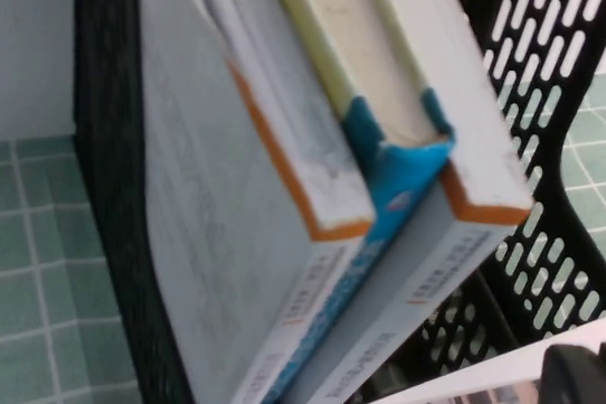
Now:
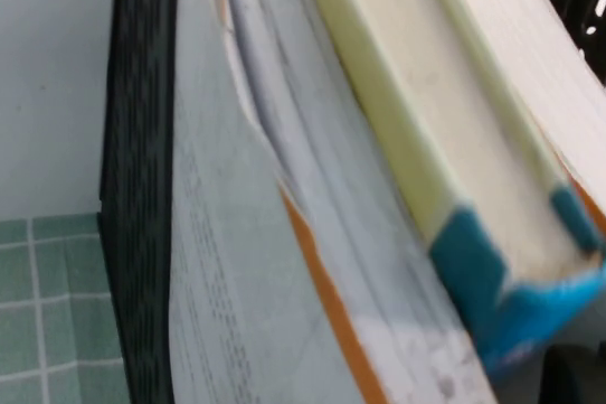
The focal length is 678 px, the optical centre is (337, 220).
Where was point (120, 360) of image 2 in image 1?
[102, 258]
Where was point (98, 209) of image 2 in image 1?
[73, 132]
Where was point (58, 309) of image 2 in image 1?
[44, 216]
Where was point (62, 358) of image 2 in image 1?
[51, 257]
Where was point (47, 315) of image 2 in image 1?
[35, 221]
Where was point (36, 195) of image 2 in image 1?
[17, 117]
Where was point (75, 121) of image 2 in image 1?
[50, 47]
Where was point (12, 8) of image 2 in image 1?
out of view
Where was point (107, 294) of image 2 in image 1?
[87, 204]
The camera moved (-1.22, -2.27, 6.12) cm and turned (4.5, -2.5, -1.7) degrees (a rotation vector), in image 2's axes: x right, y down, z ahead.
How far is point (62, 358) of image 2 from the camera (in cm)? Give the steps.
Match in image 1: (51, 257)
Lens distortion: small
Corrected for the turn = (51, 257) rotated by (-4.5, 2.5, 1.7) degrees = (82, 302)
Parallax in y = 302 - 358 = -56 px
Pixels from centre = 302 - 220 = 82 px
Depth = (focal length · move down - pixels from centre · move ahead) / parallax = (678 · (-2.27) - 82 · 6.12) / (-56) = (-1539.06 - 501.84) / (-56) = -2040.9 / (-56) = 36.4 cm
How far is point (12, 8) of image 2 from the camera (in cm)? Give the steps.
Match in image 1: out of view, so can't triangulate
Depth by eye ≈ 28.5 cm
